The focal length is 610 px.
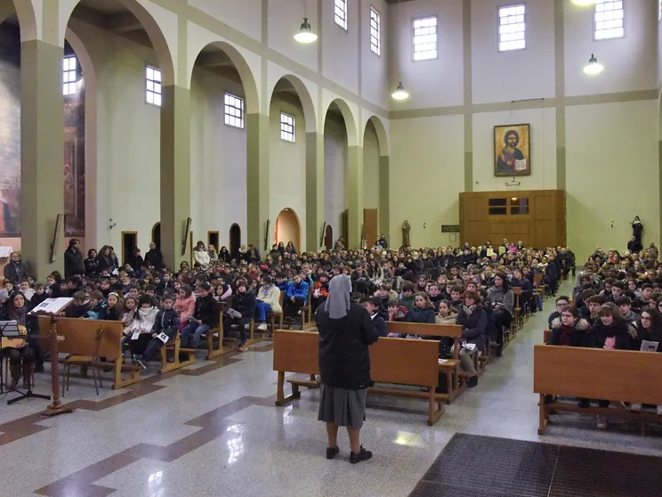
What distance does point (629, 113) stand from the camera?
24.5 m

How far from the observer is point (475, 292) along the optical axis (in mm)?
7672

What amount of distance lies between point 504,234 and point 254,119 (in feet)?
42.2

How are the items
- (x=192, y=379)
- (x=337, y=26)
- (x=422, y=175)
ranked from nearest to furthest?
(x=192, y=379), (x=337, y=26), (x=422, y=175)

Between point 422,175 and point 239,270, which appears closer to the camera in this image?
point 239,270

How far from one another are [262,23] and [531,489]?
53.0 feet

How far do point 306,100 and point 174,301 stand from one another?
1295cm

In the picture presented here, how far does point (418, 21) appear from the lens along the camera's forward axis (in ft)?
90.3

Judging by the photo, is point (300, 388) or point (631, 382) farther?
point (300, 388)

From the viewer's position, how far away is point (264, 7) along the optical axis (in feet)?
58.8

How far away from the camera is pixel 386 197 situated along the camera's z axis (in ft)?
93.5

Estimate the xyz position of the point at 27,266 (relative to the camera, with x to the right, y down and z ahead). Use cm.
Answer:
(-545, 33, 1116)

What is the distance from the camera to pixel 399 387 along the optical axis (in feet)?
24.7

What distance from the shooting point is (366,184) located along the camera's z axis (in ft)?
95.8

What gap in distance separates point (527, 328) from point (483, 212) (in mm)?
15117

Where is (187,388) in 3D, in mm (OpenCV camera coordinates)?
(-1750, 1708, 7541)

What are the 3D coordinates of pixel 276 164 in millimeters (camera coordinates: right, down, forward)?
(-2193, -3384, 24619)

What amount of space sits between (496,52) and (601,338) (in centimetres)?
2283

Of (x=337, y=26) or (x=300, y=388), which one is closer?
(x=300, y=388)

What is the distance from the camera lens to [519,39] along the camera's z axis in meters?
26.0

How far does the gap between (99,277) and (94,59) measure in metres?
7.39

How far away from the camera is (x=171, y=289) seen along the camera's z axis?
10825 mm

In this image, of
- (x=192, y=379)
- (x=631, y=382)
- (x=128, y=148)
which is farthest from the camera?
(x=128, y=148)
